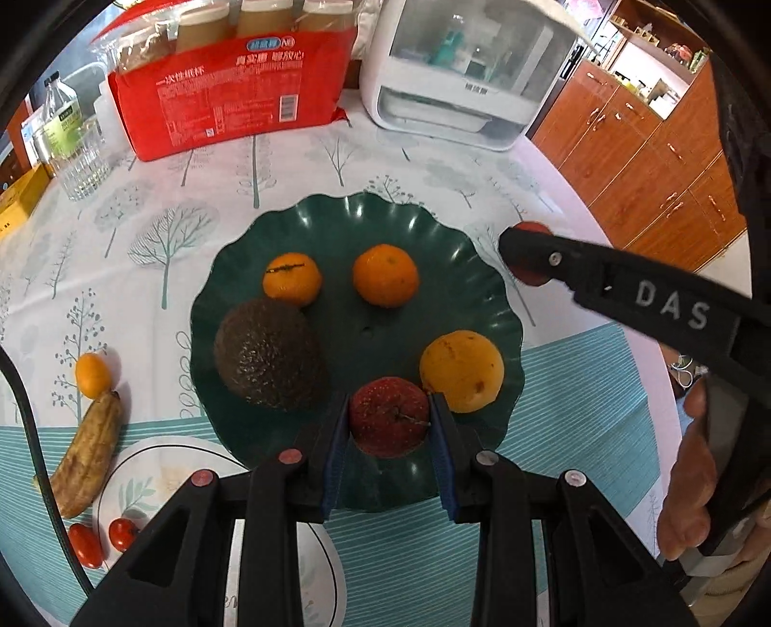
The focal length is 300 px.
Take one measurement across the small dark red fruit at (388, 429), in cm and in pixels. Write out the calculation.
Real size ≈ 3.2 cm
Edge pixels: (388, 376), (388, 458)
Apparent size = 458 - 376 = 82 px
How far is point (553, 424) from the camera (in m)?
0.22
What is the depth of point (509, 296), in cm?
26.6
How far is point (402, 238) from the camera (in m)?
0.24
